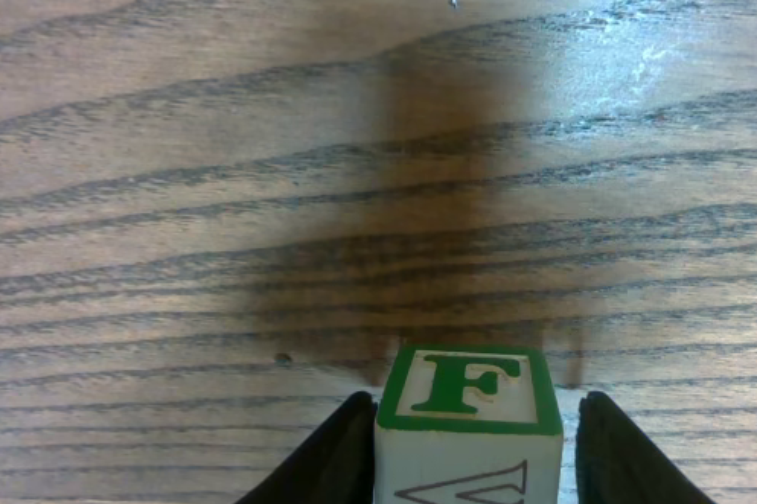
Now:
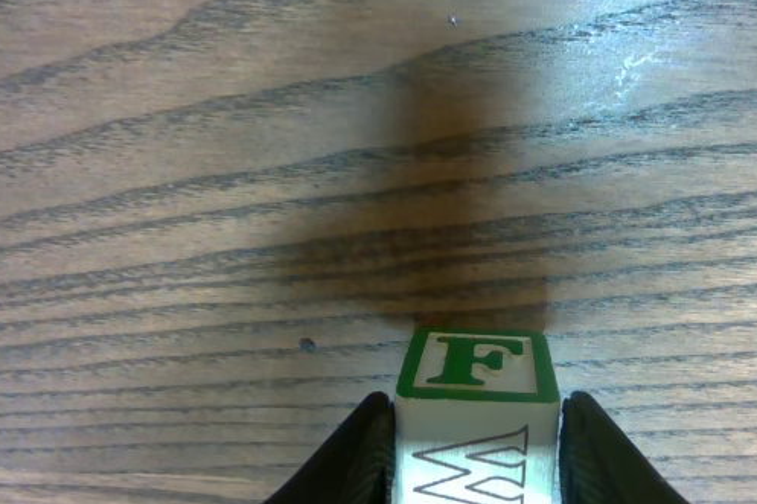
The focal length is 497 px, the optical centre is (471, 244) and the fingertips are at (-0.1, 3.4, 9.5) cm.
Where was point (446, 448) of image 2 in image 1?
[433, 486]
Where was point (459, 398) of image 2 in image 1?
[448, 429]
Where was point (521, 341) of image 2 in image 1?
[518, 361]
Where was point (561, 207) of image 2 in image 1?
[568, 214]
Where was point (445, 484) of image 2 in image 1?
out of view
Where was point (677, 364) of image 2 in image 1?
[689, 388]
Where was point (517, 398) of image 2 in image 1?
[514, 429]
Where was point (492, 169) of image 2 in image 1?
[493, 170]
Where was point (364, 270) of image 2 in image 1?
[348, 278]
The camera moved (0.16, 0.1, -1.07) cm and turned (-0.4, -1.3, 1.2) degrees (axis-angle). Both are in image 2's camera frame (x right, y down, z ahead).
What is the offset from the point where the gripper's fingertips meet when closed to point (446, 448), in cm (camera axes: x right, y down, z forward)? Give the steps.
In image 1: (433, 486)
Lens distortion: small
Without the rotation = (433, 486) rotated by (0.4, 1.3, -1.2) degrees = (449, 482)
Disparity in y = 482 - 448 = 34 px
Pixels from centre = 482 - 244 = 238 px
Depth = (focal length * move down - pixels from centre * move ahead) / disparity = (497 * 0.1 - 238 * (-1.07)) / 34 = (49.7 - (-254.66)) / 34 = 304.36 / 34 = 9.0 cm
Right of the camera = (x - centre x) * depth / focal length = (446 - 471) * 9.0 / 497 = -0.5 cm
Down from the camera = (y - centre y) * depth / focal length = (448 - 244) * 9.0 / 497 = 3.7 cm
Offset = (right, down, depth) - fingertips = (-0.5, 3.7, 9.0) - (-0.1, 3.4, 9.5) = (-0.4, 0.3, -0.5) cm
Between the fingers? yes
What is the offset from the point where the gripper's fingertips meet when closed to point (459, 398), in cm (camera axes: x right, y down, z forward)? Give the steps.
In image 1: (448, 429)
Lens distortion: small
Without the rotation = (448, 429) rotated by (0.4, 1.3, -1.2) degrees = (463, 425)
Disparity in y = 425 - 398 = 27 px
Pixels from centre = 425 - 244 = 181 px
Depth = (focal length * move down - pixels from centre * move ahead) / disparity = (497 * 0.1 - 181 * (-1.07)) / 27 = (49.7 - (-193.67)) / 27 = 243.37 / 27 = 9.0 cm
Right of the camera = (x - centre x) * depth / focal length = (459 - 471) * 9.0 / 497 = -0.2 cm
Down from the camera = (y - centre y) * depth / focal length = (398 - 244) * 9.0 / 497 = 2.8 cm
Offset = (right, down, depth) - fingertips = (-0.2, 2.8, 9.0) - (-0.1, 3.4, 9.5) = (-0.1, -0.6, -0.5) cm
Between the fingers? yes
